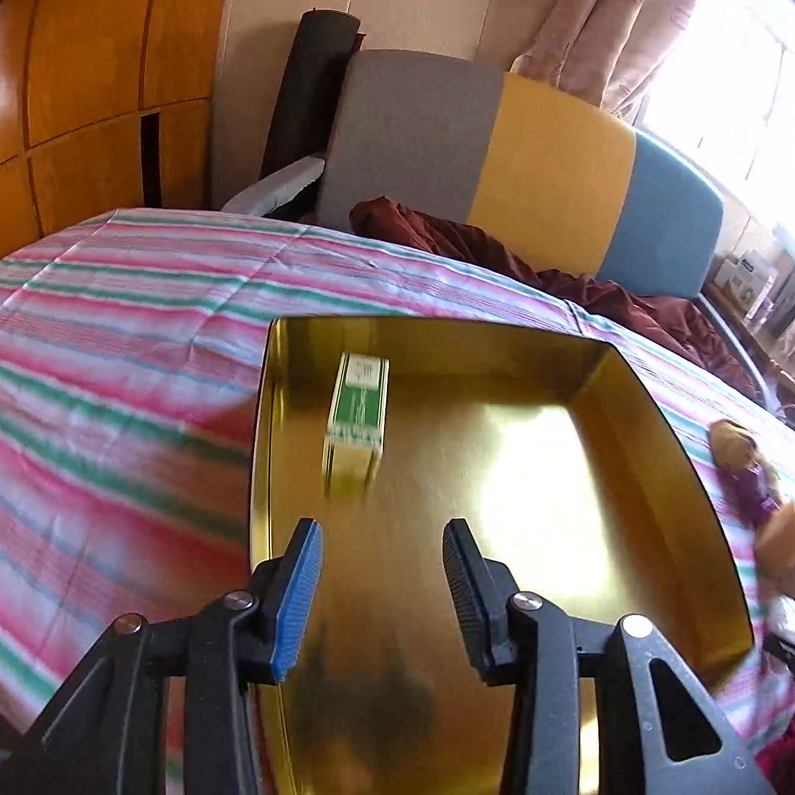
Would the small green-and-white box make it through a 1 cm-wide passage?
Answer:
no
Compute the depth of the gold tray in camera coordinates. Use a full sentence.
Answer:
The distance from the camera to the gold tray is 26.3 cm.
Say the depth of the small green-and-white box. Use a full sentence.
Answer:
The camera sees the small green-and-white box at a depth of 19.9 cm.
